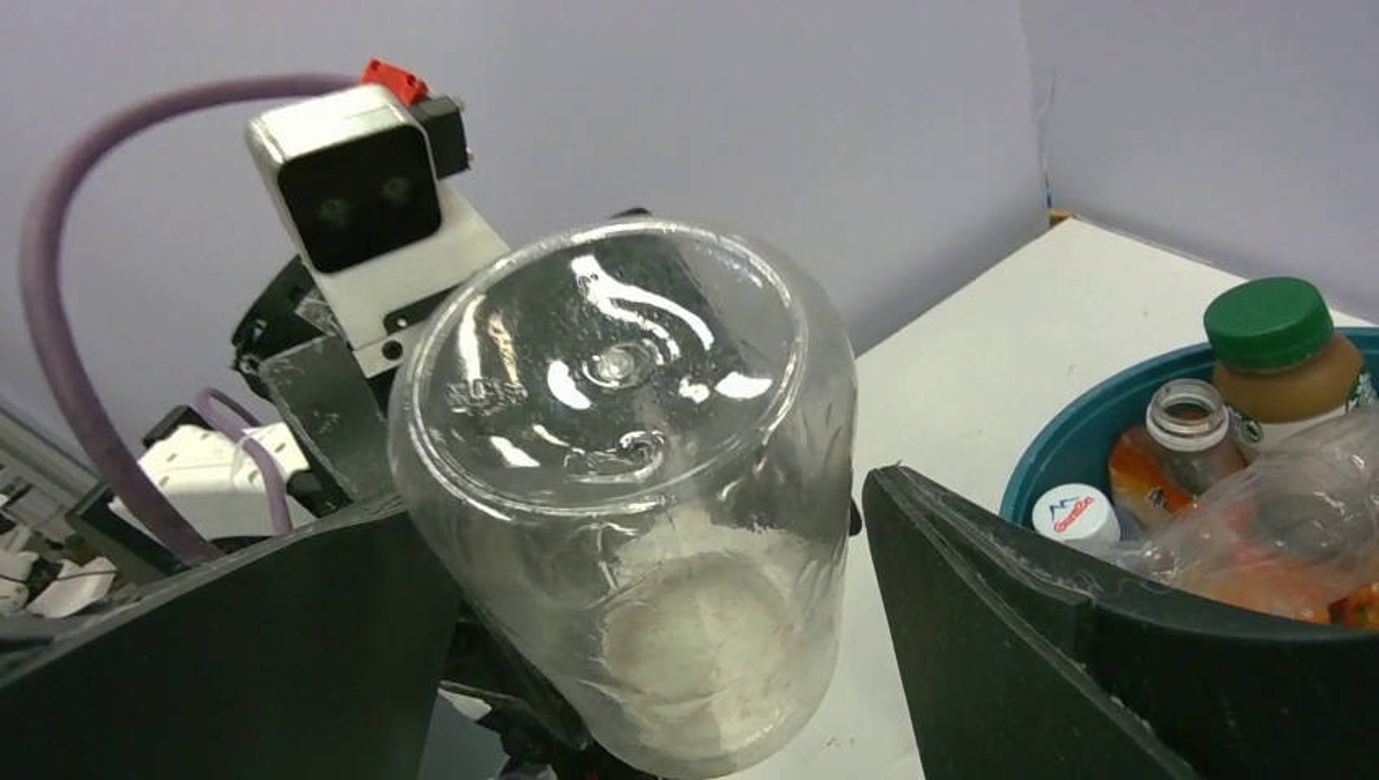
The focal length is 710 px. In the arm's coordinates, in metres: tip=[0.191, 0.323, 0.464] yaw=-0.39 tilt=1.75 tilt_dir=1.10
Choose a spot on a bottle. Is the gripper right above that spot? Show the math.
Bottle: pixel (1290, 374)
Where the gripper would land: (669, 475)
Gap right in the picture ≈ 0.202 m
Gap up in the picture ≈ 0.122 m
Picture right, in the arm's axes = (cos(yaw), sin(yaw)) = (cos(-0.39), sin(-0.39)) = (0.925, -0.380)
Picture up, in the arm's axes = (-sin(yaw), cos(yaw)) = (0.380, 0.925)
Move = gap right × picture right + gap up × picture up = 0.202 × (0.925, -0.380) + 0.122 × (0.380, 0.925) = (0.233, 0.036) m
Goal = tip + move = (0.191, 0.323) + (0.233, 0.036) = (0.424, 0.359) m
Distance to move = √(0.233² + 0.036²) = 0.236 m
Lined up (within 0.02 m)? 0.236 ≥ 0.02, so no
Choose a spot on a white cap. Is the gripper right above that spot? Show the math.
White cap: pixel (1075, 515)
Where the gripper would land: (669, 475)
Gap right in the picture ≈ 0.105 m
Gap up in the picture ≈ 0.095 m (measured parallel to the ground, though from here the point appears below the landing spot)
Picture right, in the arm's axes = (cos(yaw), sin(yaw)) = (cos(-0.39), sin(-0.39)) = (0.925, -0.380)
Picture up, in the arm's axes = (-sin(yaw), cos(yaw)) = (0.380, 0.925)
Move = gap right × picture right + gap up × picture up = 0.105 × (0.925, -0.380) + 0.095 × (0.380, 0.925) = (0.133, 0.048) m
Goal = tip + move = (0.191, 0.323) + (0.133, 0.048) = (0.324, 0.371) m
Distance to move = √(0.133² + 0.048²) = 0.141 m
Lined up (within 0.02 m)? 0.141 ≥ 0.02, so no
